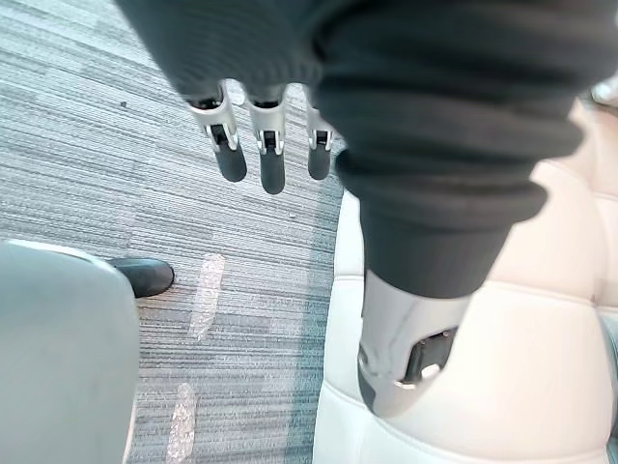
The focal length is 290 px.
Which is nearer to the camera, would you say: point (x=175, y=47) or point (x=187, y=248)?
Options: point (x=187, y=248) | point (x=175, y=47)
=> point (x=175, y=47)
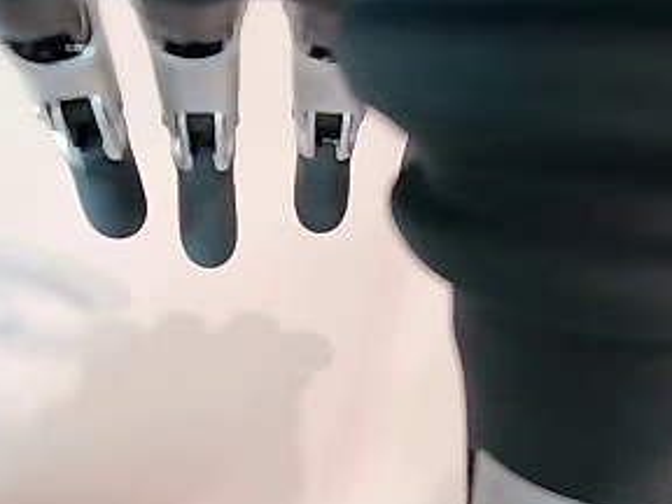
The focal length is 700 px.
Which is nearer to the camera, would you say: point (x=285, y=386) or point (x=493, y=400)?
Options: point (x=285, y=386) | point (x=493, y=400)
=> point (x=493, y=400)
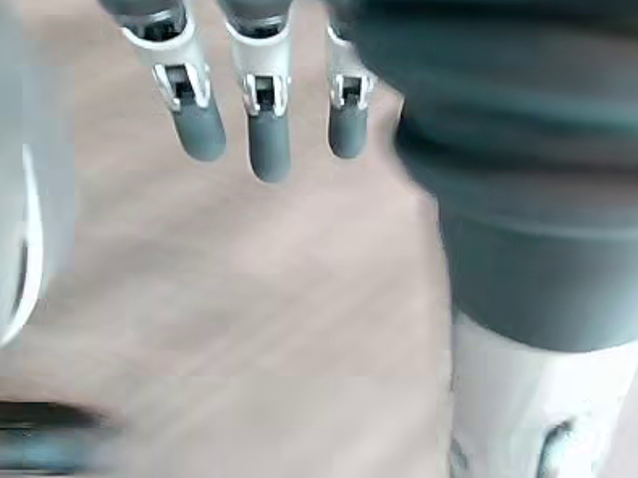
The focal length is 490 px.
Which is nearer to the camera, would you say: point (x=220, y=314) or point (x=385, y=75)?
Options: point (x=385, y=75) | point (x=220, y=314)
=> point (x=385, y=75)
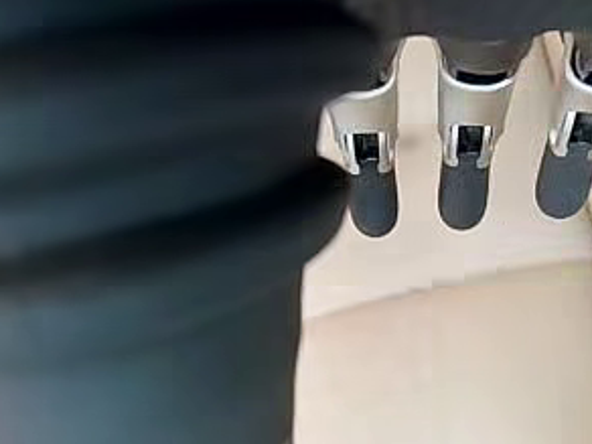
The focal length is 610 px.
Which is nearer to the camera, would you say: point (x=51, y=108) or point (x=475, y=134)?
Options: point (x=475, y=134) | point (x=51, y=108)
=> point (x=51, y=108)
